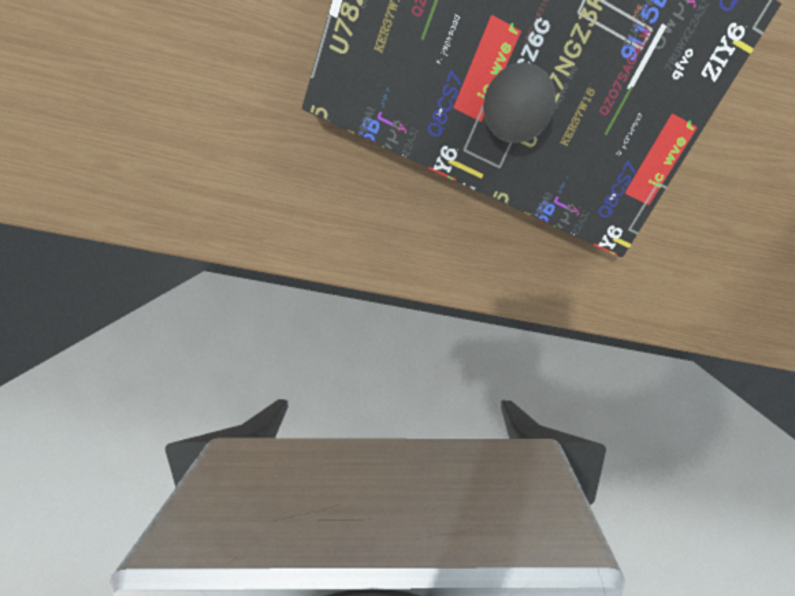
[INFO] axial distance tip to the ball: 8.5 cm
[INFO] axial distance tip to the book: 12.4 cm
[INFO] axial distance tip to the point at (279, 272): 15.7 cm
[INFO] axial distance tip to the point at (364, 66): 12.4 cm
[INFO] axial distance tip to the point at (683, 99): 12.4 cm
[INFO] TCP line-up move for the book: 11.8 cm right / 15.0 cm up
